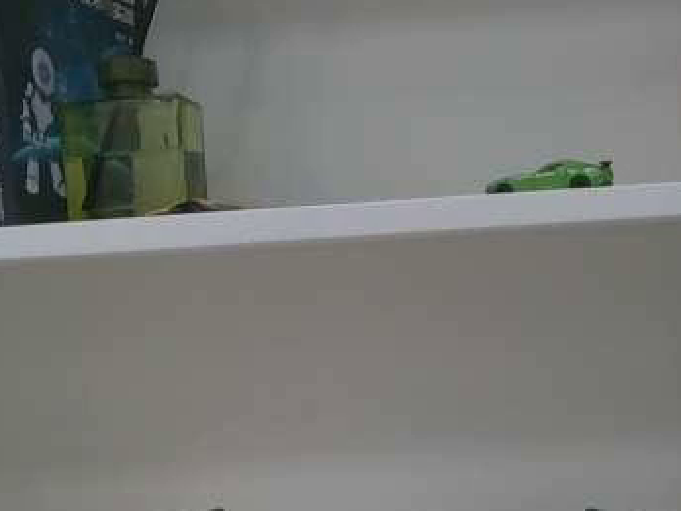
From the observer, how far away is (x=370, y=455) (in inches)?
26.10

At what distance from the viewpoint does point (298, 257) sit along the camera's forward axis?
0.67 meters

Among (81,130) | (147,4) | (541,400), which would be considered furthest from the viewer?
(541,400)

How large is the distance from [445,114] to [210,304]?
0.26 m

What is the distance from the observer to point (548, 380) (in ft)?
2.14

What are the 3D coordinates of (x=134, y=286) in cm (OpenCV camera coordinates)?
(-18.0, 2.8, 67.7)

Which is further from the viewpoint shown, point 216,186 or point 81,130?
point 216,186

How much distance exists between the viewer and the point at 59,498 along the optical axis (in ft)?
2.24

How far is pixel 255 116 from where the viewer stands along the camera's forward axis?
26.32 inches

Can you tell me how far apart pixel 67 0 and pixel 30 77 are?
0.276 ft

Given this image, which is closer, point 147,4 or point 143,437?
point 147,4

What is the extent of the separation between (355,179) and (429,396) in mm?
197

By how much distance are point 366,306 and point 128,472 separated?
0.858 ft

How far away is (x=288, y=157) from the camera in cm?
66.7

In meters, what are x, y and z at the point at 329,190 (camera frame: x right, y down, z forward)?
(-0.009, -0.053, 0.664)

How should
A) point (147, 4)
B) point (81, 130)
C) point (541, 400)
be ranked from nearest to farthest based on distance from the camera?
point (81, 130) < point (147, 4) < point (541, 400)

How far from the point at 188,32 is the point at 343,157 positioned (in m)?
0.17

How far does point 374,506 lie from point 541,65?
402 mm

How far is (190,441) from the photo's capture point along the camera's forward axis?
67.4cm

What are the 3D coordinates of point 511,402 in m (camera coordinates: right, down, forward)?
(0.149, 0.128, 0.654)

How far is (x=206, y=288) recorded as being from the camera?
26.48 inches

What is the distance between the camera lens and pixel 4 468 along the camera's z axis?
685 millimetres
